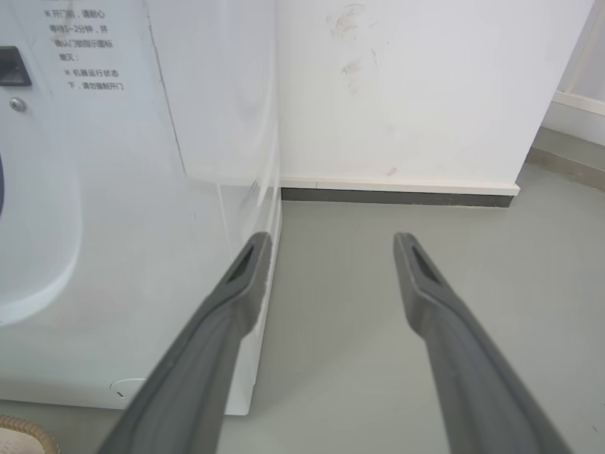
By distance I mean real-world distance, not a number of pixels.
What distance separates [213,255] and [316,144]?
0.605 m

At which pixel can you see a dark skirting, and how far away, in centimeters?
(397, 197), 88.5 centimeters

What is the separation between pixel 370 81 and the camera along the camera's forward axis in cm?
70.4

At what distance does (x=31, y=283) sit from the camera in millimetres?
308

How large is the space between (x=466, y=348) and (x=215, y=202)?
0.744ft

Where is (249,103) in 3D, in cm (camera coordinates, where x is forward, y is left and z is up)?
(39.4, 6.6, 15.5)

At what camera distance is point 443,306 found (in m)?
0.079

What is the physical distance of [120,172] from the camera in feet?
0.668

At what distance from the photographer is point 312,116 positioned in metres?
0.766

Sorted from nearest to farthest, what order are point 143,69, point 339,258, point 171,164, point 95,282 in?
point 143,69 < point 171,164 < point 95,282 < point 339,258

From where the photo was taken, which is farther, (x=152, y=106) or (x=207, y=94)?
(x=207, y=94)

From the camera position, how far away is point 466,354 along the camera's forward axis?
6.7 centimetres

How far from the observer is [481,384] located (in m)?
0.061

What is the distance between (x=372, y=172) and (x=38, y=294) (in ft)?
2.401

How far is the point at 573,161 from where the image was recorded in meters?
1.029

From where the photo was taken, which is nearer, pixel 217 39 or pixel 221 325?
pixel 221 325

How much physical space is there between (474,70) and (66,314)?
0.836 metres

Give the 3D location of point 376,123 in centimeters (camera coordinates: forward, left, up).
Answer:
(76.3, -18.4, 26.0)
